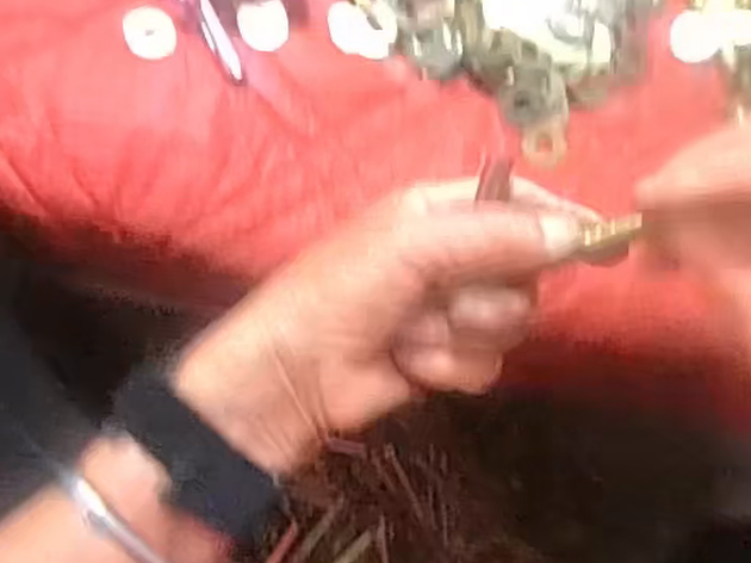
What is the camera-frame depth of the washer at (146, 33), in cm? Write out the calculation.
Opposite edges: (122, 33), (178, 33)
Actual span across the line of sight ≈ 2.4 cm
Span in pixels = 178 − 122 = 56 px
Focal length ≈ 890 px
Distance from the camera = focal length × actual span ÷ span in pixels = 890 × 2.4 ÷ 56 = 38.1 cm
